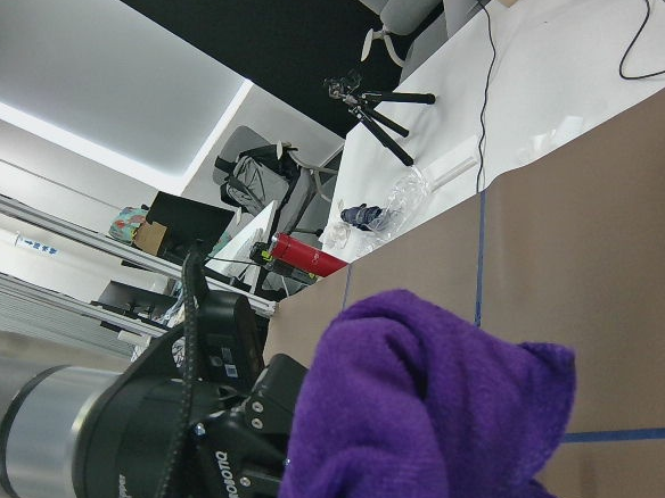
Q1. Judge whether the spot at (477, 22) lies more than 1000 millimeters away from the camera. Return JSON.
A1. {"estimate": true}

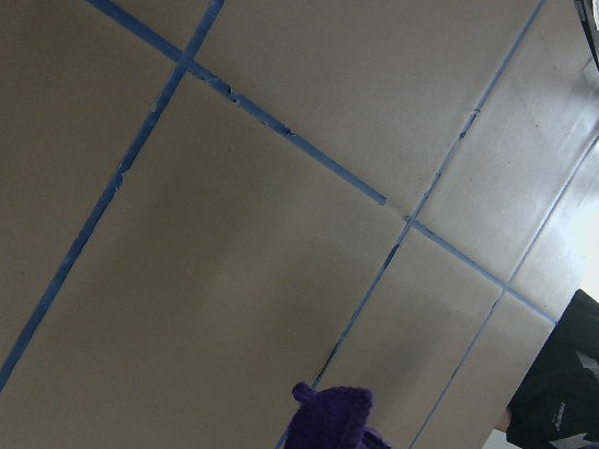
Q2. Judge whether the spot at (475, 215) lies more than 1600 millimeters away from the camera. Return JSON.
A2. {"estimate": false}

